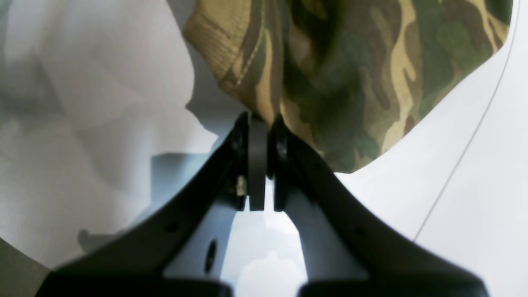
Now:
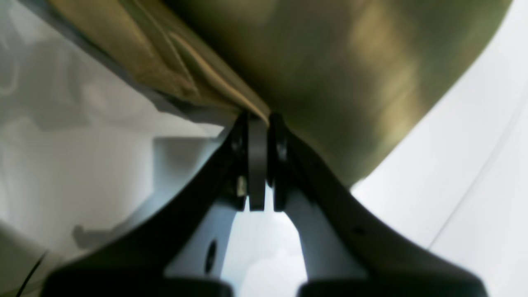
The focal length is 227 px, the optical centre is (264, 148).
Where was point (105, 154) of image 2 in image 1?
[109, 168]
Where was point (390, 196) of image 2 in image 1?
hidden
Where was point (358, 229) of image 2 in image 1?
on the gripper
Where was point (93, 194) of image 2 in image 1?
[96, 203]
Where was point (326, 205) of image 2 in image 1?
on the gripper
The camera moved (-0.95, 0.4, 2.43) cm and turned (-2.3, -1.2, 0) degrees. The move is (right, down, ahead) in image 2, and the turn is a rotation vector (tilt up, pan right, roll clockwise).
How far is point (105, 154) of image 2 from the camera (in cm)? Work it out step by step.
Same point in image 1: (109, 168)
Lens distortion: small
Without the rotation = (109, 168) rotated by (2.3, 1.2, 0) degrees = (116, 159)
Parallax in x = 116 − 105 = 11 px
Pixels from centre = 116 − 264 = -148 px
Depth = (focal length × move right − pixels from centre × move ahead) / parallax = (227 × (-0.95) − (-148) × 2.43) / 11 = (-215.65 − (-359.64)) / 11 = 143.99 / 11 = 13.1 cm
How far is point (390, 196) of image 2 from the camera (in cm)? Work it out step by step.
Same point in image 1: hidden, so can't triangulate
Depth by eye ≈ 15.9 cm
